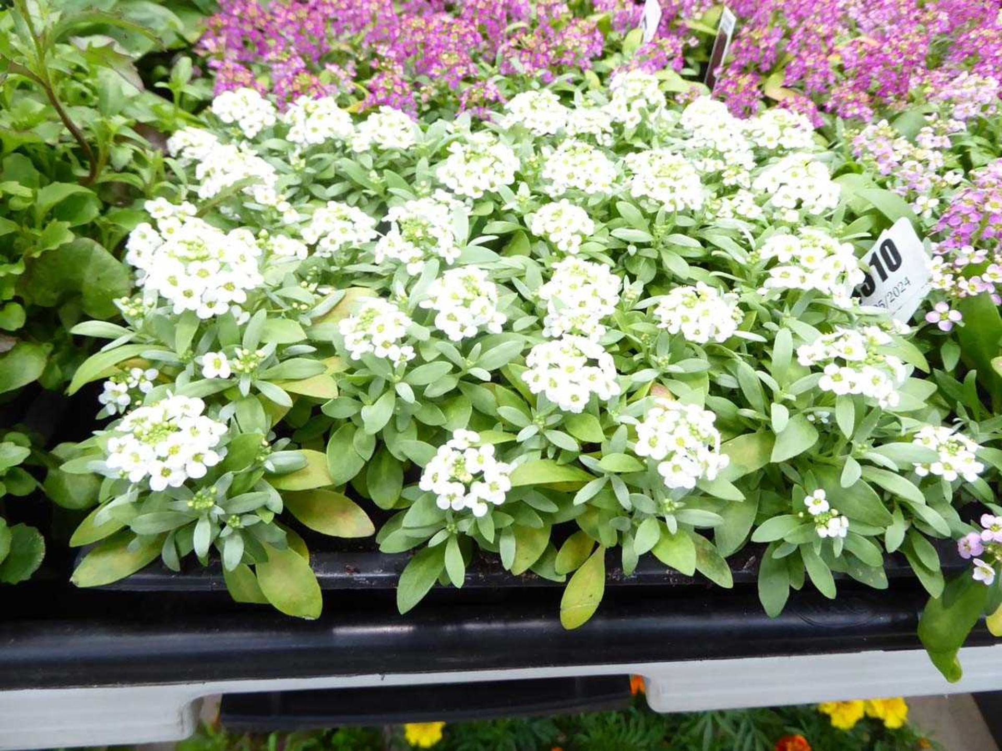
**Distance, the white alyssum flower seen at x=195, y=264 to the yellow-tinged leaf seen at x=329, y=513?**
about 3.3 inches

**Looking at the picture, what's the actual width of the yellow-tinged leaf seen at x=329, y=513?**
about 0.5 inches

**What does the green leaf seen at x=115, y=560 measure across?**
about 0.5 inches

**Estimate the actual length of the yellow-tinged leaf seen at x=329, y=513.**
about 1.2 inches

